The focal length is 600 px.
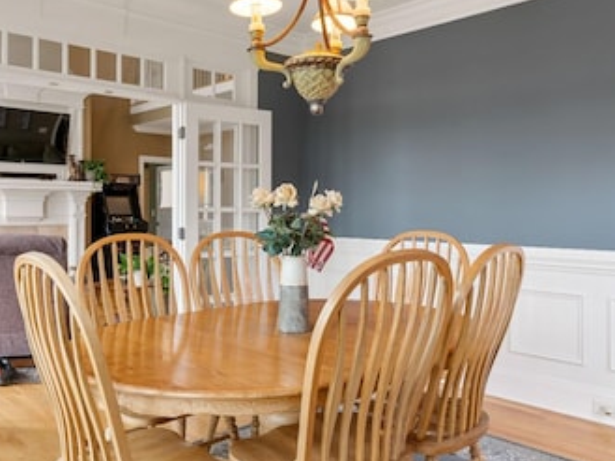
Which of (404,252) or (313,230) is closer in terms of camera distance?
(404,252)

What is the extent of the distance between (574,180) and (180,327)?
8.31 feet

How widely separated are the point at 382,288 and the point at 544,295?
2.55 meters

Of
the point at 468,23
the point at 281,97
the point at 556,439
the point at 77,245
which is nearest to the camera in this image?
the point at 556,439

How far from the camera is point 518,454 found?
119 inches

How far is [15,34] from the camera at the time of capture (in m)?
3.24

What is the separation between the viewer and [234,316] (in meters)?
2.52

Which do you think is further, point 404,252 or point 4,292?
point 4,292

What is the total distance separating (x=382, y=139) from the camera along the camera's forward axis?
180 inches

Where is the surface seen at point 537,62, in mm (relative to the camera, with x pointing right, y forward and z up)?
(1381, 3767, 1026)

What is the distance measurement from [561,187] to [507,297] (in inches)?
70.0

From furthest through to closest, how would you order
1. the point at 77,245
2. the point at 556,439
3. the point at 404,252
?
the point at 77,245, the point at 556,439, the point at 404,252

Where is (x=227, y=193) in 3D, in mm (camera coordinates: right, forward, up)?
(-615, 4483, 285)

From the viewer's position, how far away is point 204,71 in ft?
14.1

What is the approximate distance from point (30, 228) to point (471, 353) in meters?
6.14

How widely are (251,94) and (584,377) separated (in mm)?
2929

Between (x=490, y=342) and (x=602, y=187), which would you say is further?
(x=602, y=187)

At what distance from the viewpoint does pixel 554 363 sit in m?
3.73

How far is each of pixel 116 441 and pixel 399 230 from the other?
3298 millimetres

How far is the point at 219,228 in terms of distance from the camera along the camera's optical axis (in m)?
4.42

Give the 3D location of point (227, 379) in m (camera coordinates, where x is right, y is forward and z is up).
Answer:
(-0.22, 1.64, -0.41)

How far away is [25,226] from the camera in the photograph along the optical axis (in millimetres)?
6751

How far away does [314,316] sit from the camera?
2558 mm
